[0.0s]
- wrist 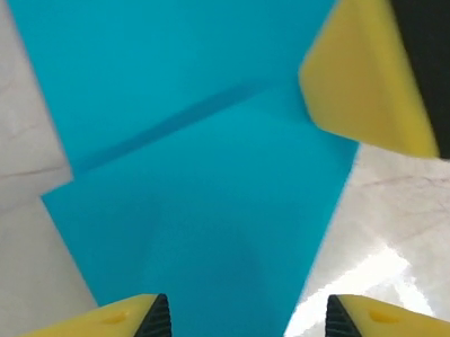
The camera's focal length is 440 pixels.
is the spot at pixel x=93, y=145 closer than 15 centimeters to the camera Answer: yes
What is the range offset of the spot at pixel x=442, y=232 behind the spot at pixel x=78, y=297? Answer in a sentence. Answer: It's 2.0 centimeters deeper.
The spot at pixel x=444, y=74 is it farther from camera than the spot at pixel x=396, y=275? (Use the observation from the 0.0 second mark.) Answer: no
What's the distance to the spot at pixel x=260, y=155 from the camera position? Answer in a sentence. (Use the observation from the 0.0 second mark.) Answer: The camera is 12.1 centimeters from the spot at pixel x=260, y=155.
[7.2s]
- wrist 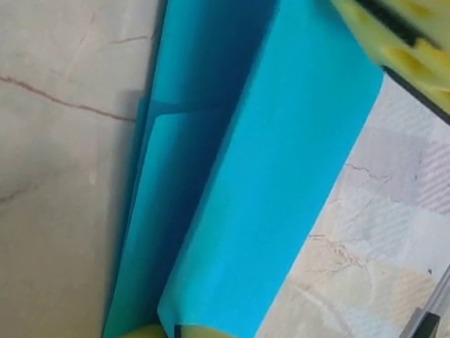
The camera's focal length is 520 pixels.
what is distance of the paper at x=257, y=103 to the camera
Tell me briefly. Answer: 9.4 centimeters.
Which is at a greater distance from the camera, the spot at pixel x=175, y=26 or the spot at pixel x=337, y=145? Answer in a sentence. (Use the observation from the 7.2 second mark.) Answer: The spot at pixel x=337, y=145 is the farther one.
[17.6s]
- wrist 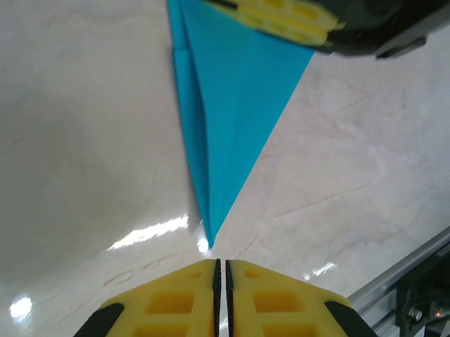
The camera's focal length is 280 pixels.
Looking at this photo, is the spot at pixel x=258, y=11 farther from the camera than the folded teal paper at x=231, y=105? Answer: no
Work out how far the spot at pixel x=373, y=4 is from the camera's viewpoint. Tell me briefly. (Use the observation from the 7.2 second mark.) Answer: About 8.0 centimeters from the camera.
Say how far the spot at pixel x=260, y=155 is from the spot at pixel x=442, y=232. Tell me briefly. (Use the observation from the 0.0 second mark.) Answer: Looks like 6.4 centimeters.
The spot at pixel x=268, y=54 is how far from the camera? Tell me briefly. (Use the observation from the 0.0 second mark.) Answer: 12.4 centimeters from the camera.
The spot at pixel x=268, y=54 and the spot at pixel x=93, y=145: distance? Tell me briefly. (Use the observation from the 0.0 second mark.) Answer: 5.3 centimeters or so.
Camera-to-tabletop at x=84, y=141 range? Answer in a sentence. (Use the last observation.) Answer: Its depth is about 10.7 centimeters.
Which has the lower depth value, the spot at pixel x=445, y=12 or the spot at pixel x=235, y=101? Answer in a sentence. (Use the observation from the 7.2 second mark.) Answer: The spot at pixel x=445, y=12 is in front.
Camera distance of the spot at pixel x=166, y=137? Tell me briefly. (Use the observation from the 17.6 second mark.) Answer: About 12.5 centimeters from the camera.
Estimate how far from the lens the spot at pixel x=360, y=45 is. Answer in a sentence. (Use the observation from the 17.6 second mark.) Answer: It's about 11.4 centimeters away.
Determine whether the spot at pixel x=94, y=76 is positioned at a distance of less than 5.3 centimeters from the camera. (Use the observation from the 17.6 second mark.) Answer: no
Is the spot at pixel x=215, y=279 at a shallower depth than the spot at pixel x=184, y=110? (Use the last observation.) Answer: yes
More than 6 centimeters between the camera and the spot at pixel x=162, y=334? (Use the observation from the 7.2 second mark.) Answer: yes
